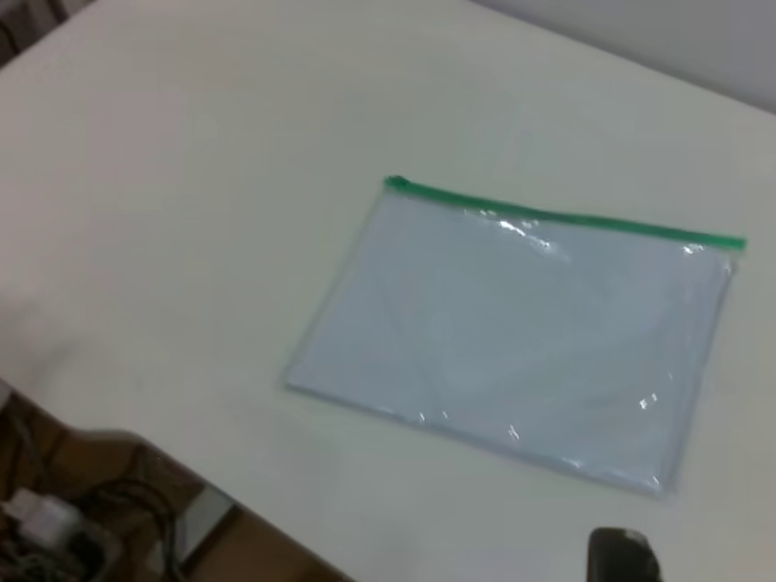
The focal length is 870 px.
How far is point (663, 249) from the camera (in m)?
0.721
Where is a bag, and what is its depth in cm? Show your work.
Pixel: (516, 335)
Edges: (345, 264), (703, 370)
Apparent size = √((703 − 345)² + (370 − 264)²) = 373 px
True size ≈ 30.6 cm
Depth = focal length × true size ÷ apparent size = 870 × 30.6 ÷ 373 = 71.4 cm
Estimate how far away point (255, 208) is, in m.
0.787
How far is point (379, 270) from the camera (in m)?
0.738
